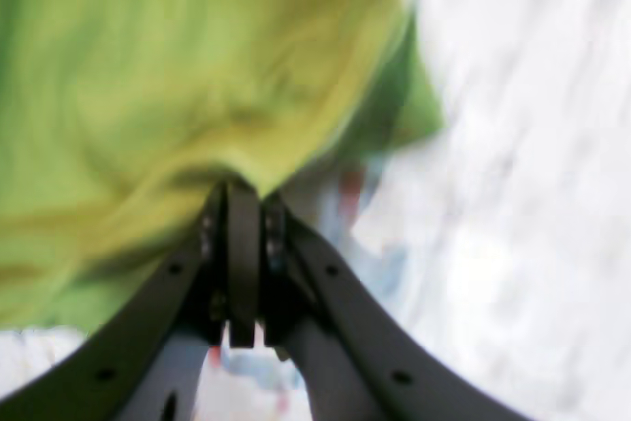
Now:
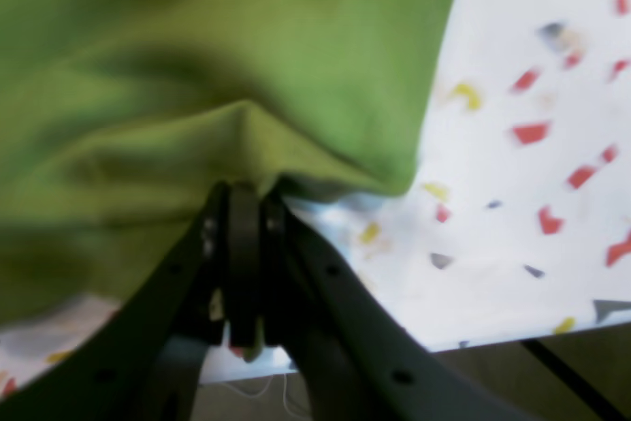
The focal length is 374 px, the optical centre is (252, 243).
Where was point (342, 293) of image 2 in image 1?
on the gripper
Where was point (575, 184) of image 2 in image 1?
out of view
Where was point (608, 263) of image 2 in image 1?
out of view
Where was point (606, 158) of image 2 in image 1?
out of view
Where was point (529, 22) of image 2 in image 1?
out of view
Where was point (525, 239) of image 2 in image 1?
out of view
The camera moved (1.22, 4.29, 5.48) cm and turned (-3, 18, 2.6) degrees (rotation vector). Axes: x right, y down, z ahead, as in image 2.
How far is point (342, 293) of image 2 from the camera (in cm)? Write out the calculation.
Same point in image 1: it moves with the camera, so can't triangulate
Estimated depth ≈ 7.5 cm
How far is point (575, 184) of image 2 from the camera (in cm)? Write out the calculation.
Same point in image 1: out of view, so can't triangulate
Estimated depth ≈ 14.3 cm
